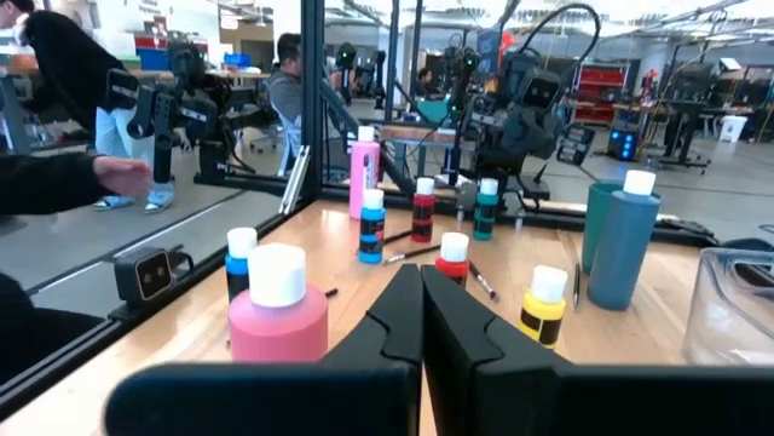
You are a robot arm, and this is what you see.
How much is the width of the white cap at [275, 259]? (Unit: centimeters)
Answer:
Around 2.6 centimetres.
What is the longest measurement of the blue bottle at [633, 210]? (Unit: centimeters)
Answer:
Around 16.4 centimetres.
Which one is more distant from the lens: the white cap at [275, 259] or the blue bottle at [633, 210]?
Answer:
The blue bottle.
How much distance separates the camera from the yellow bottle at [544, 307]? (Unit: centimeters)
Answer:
Around 32.7 centimetres.
